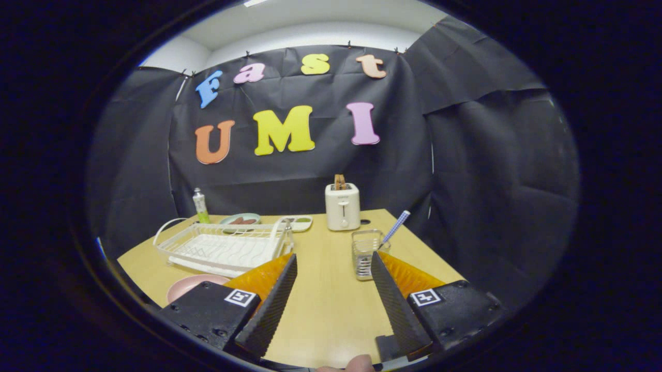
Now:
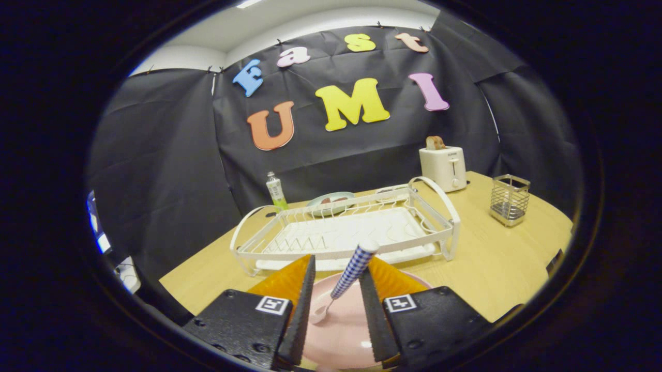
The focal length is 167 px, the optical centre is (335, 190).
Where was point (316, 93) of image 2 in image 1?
[254, 116]
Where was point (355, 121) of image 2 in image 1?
[281, 148]
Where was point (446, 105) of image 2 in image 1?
[375, 139]
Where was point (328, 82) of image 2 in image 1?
[268, 106]
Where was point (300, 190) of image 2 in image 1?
[226, 205]
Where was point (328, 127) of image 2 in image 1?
[256, 151]
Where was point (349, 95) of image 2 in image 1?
[282, 122]
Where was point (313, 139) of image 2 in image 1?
[243, 160]
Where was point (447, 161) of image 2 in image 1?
[336, 204]
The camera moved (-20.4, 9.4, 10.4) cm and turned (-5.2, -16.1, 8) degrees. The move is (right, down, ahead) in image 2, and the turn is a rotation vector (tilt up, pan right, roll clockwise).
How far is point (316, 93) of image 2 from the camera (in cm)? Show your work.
Match in image 1: (254, 116)
Lens distortion: too large to triangulate
Estimated depth ≈ 77.4 cm
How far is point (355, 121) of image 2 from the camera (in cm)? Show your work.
Match in image 1: (281, 148)
Lens distortion: too large to triangulate
Estimated depth ≈ 80.1 cm
